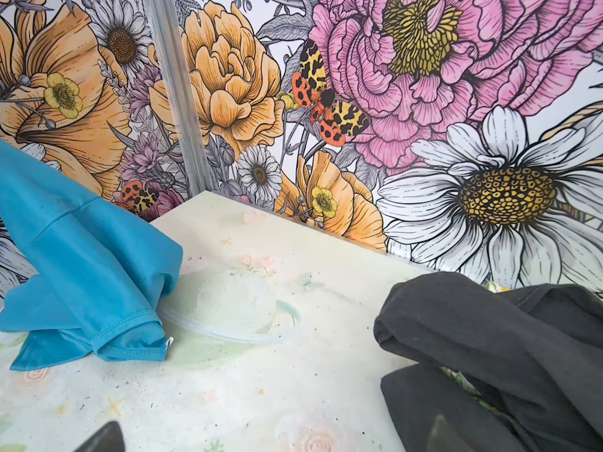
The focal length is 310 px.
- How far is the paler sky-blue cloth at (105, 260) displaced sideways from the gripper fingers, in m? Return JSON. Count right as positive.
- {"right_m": -0.189}
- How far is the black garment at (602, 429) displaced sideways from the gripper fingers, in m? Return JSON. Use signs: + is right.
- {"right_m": 0.220}
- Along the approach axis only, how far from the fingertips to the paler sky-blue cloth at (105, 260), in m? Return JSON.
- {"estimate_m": 0.251}
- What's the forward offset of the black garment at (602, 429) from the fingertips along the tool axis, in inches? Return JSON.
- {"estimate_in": 2.8}
